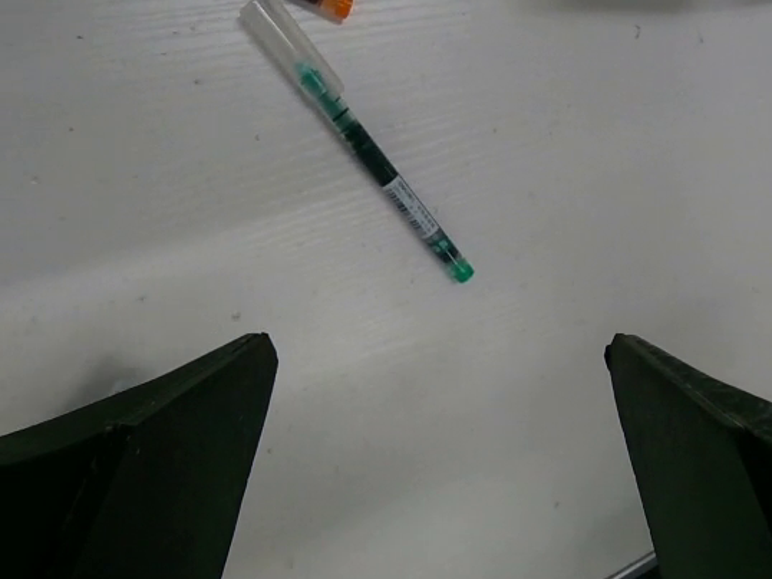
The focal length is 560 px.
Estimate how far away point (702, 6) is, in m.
0.292
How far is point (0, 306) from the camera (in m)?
0.195
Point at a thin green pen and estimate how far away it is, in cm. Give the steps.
Pixel: (266, 17)
Edge pixels: (253, 1), (467, 280)
Size in the image = √((467 − 253)² + (280 − 1)²) = 352 px
True size ≈ 14.1 cm
Depth = focal length × true size / size in the image = 560 × 14.1 / 352 = 22.4 cm
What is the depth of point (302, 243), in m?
0.233
